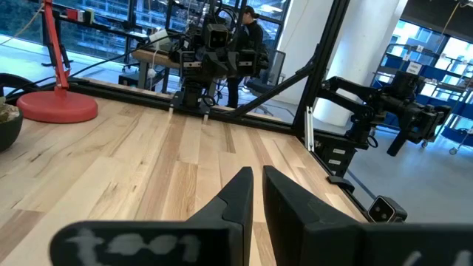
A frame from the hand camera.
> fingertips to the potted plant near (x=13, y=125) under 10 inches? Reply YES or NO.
NO
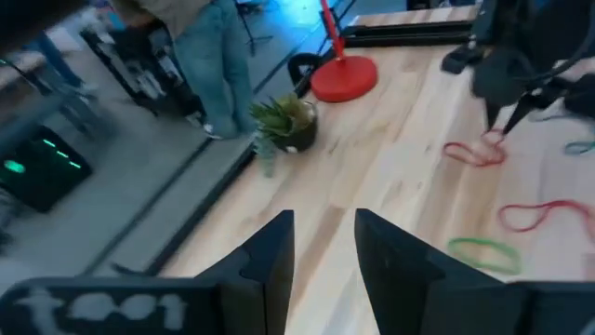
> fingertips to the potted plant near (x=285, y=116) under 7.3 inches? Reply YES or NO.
NO
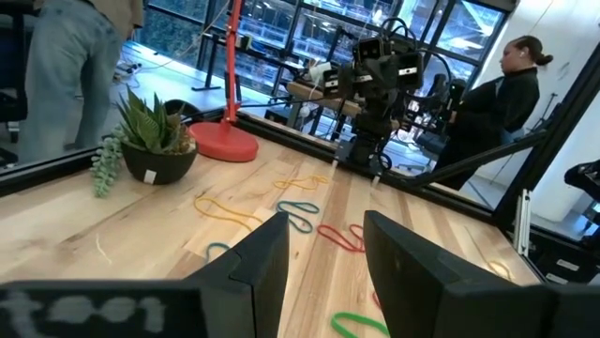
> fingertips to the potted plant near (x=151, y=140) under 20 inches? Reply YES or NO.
YES
